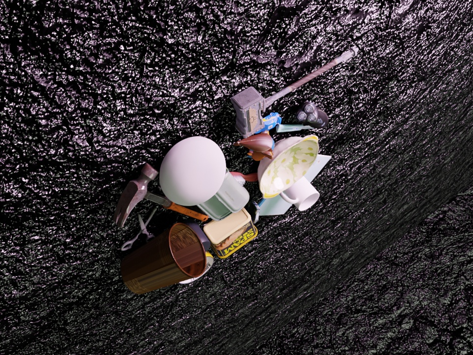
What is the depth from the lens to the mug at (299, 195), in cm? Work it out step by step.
Edge pixels: (286, 201), (310, 182)
Actual span across the view: about 8.6 cm
Span in pixels = sqrt((310 - 286)^2 + (201 - 182)^2) = 31 px
Focal length: about 450 px
Distance from the camera = focal length * actual span / span in pixels = 450 * 8.6 / 31 = 124.8 cm
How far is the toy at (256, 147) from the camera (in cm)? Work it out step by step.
Edge pixels: (233, 144), (268, 133)
Actual span across the view: about 8.8 cm
Span in pixels = sqrt((268 - 233)^2 + (144 - 133)^2) = 37 px
Distance from the camera = focal length * actual span / span in pixels = 450 * 8.8 / 37 = 107.0 cm
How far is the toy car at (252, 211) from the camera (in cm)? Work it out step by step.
Edge pixels: (248, 202), (258, 220)
Actual span across the view: about 5.9 cm
Span in pixels = sqrt((258 - 248)^2 + (220 - 202)^2) = 21 px
Distance from the camera = focal length * actual span / span in pixels = 450 * 5.9 / 21 = 126.4 cm
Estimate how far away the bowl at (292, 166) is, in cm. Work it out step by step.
Edge pixels: (258, 182), (317, 137)
Actual span across the view: about 19.3 cm
Span in pixels = sqrt((317 - 258)^2 + (182 - 137)^2) = 74 px
Distance from the camera = focal length * actual span / span in pixels = 450 * 19.3 / 74 = 117.4 cm
